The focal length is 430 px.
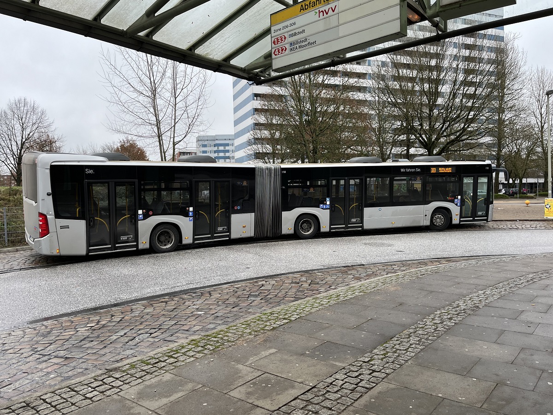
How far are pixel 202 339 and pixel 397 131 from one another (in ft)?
84.1

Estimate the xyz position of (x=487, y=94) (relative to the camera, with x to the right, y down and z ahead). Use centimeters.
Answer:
(1324, -711, 2720)

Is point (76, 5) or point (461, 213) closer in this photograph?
point (76, 5)

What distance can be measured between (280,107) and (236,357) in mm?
24838

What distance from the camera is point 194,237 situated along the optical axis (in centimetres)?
1420

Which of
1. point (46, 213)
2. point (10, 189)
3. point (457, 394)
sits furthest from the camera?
point (10, 189)

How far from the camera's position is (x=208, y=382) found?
13.9ft

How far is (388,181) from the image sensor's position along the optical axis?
57.6 ft

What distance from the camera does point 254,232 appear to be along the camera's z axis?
15664 millimetres

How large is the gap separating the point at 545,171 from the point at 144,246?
1934 inches

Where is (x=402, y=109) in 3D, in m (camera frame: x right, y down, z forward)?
(8.20, -6.35, 28.06)

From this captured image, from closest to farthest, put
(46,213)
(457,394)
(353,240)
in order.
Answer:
(457,394) < (46,213) < (353,240)

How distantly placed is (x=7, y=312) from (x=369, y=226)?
43.2ft

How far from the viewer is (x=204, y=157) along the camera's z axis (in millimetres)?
15148

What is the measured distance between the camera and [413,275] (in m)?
9.20

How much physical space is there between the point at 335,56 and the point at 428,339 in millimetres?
3914

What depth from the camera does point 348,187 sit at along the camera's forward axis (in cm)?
1706

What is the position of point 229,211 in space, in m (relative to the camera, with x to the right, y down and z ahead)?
(-1.63, 0.14, 14.98)

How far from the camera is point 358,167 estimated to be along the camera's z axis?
56.6 ft

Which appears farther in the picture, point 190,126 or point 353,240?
point 190,126

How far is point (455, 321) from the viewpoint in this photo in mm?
6020

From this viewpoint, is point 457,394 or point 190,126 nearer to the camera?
point 457,394

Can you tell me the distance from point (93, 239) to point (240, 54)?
7021mm
